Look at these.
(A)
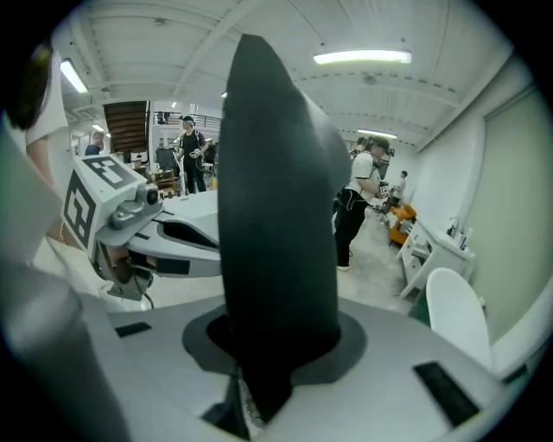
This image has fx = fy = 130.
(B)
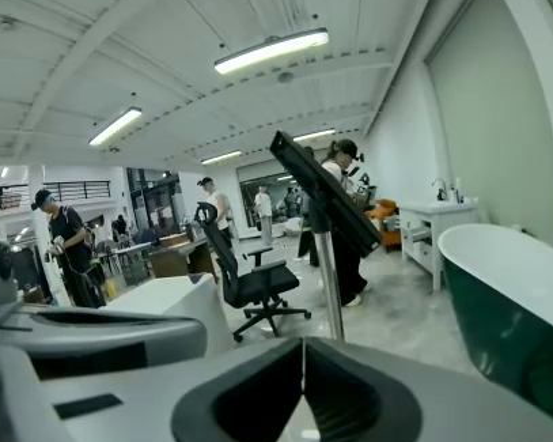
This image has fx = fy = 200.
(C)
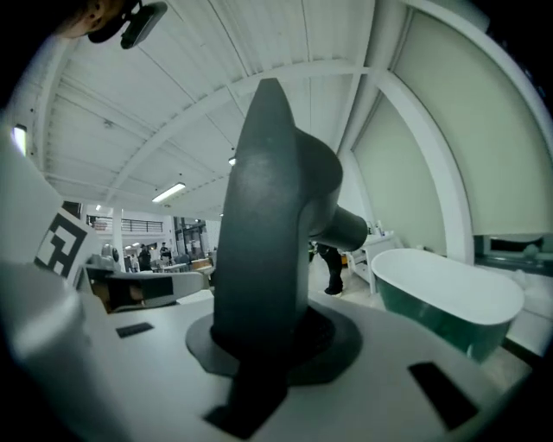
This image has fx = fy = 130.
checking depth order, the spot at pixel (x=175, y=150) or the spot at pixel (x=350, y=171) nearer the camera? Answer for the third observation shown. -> spot at pixel (x=175, y=150)
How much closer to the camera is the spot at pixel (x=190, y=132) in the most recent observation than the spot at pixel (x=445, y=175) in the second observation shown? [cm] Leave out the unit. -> 39.0
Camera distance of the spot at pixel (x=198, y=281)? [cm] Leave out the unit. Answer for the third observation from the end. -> 107.4
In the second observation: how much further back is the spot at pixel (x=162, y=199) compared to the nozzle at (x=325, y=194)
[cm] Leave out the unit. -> 476.0
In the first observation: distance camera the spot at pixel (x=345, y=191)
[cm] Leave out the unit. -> 122.1
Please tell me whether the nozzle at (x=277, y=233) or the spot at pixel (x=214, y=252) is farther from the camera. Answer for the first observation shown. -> spot at pixel (x=214, y=252)
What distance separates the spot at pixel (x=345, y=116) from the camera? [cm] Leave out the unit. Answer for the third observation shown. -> 163.0
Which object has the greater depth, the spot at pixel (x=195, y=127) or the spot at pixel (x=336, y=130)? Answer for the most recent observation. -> spot at pixel (x=336, y=130)
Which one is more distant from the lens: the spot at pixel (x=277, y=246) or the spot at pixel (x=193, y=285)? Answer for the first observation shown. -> spot at pixel (x=193, y=285)
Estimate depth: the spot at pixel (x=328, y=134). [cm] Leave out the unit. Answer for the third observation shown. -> 233.7
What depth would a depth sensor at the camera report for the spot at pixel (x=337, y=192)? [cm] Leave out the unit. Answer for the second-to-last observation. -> 30.9
